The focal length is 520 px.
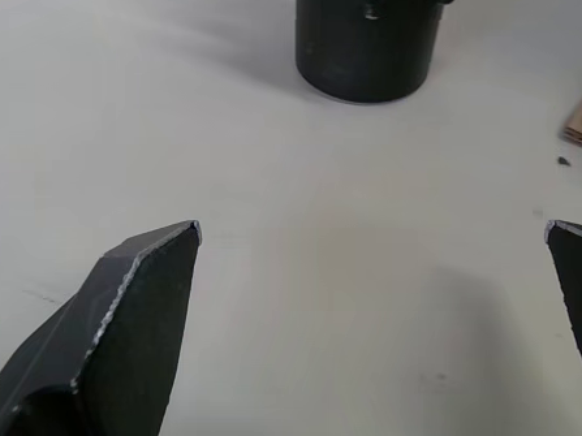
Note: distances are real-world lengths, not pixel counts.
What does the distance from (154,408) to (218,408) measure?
0.02m

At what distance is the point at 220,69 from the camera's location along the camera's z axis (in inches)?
6.88

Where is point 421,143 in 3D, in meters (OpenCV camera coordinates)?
(0.039, -0.023, 0.152)

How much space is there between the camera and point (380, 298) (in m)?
0.12

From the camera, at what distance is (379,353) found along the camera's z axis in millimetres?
108

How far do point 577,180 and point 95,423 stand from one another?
0.14 meters

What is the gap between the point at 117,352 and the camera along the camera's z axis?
0.224 feet

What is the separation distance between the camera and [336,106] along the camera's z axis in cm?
16.4

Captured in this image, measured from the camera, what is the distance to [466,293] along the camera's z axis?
0.12 meters

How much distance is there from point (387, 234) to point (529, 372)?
4.5 cm

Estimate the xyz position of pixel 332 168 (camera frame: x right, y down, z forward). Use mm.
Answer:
(12, -14, 144)

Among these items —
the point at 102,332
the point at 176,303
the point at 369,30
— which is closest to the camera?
the point at 102,332

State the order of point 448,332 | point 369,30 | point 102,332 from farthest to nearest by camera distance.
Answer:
point 369,30
point 448,332
point 102,332

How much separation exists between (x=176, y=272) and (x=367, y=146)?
8.0 centimetres

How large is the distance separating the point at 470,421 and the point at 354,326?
0.098ft

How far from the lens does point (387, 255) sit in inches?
4.89

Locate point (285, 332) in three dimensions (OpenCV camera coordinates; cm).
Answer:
(-0.1, 2.4, 11.1)

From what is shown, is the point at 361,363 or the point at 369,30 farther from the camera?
the point at 369,30

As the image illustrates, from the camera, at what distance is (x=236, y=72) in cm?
17.4

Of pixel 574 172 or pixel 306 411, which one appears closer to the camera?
pixel 306 411

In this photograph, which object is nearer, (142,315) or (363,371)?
(142,315)

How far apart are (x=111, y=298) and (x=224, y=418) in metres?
0.04

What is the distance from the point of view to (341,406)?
10.1 centimetres
